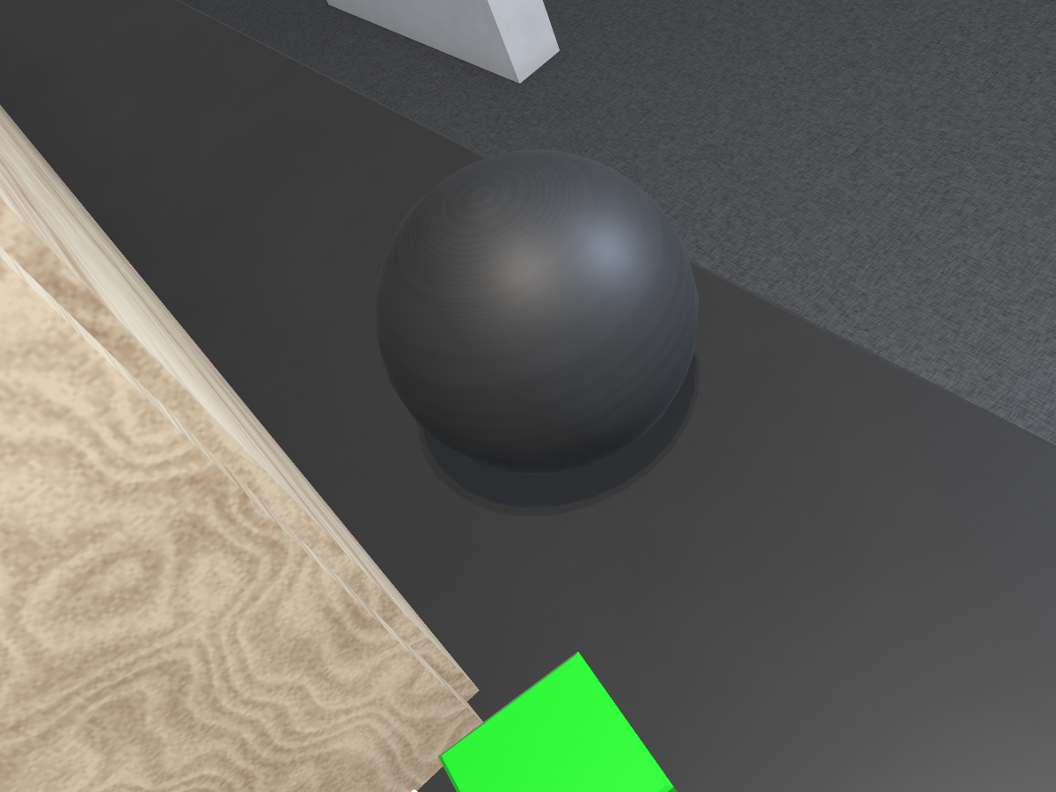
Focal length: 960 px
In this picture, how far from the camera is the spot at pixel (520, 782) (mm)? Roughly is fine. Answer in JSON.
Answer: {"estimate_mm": 151}
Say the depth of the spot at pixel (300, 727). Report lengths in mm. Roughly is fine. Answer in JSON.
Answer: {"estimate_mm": 164}
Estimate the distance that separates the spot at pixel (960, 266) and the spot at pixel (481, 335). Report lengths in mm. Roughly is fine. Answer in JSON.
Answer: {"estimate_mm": 1146}
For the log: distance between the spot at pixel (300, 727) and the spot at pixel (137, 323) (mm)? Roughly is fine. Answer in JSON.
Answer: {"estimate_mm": 73}
